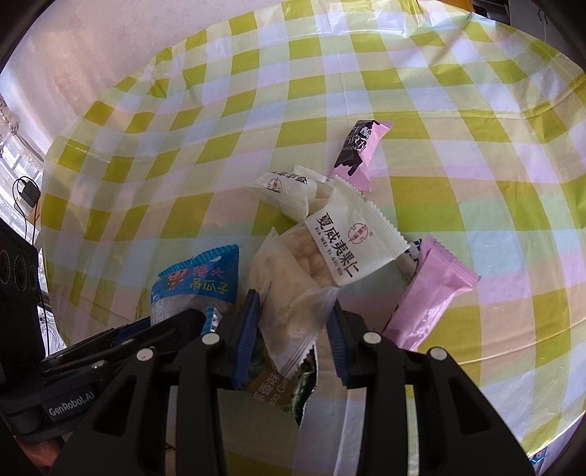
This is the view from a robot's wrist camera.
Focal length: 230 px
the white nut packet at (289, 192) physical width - 2.6cm.
